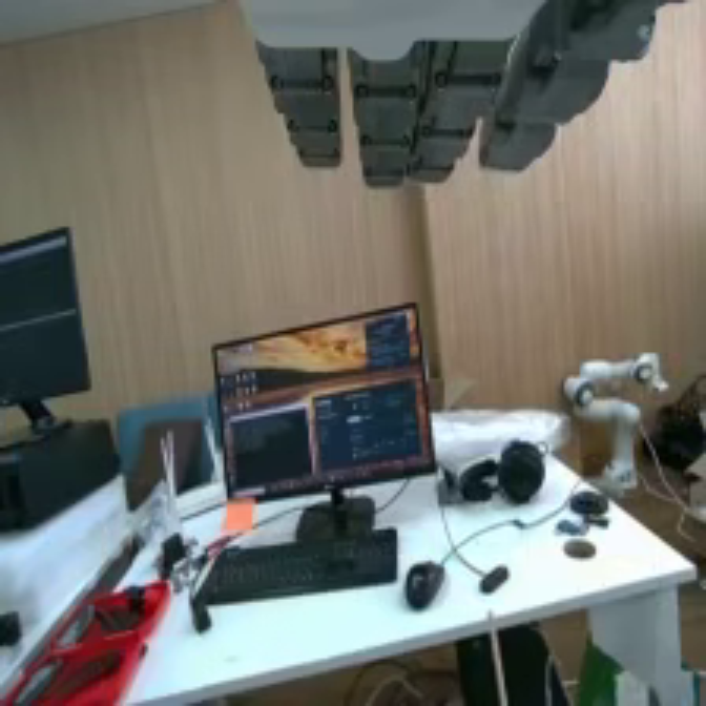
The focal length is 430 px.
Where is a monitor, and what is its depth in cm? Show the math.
Location: (332, 408)
Edges: (224, 434), (428, 414)
Size in pixels = √((428 - 224)² + (434 - 414)²) = 205 px
Real size ≈ 51.1 cm
Distance = focal length × real size / size in pixels = 430 × 51.1 / 205 = 107.2 cm
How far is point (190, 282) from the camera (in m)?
2.56
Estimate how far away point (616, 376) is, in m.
2.35
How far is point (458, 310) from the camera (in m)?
2.47
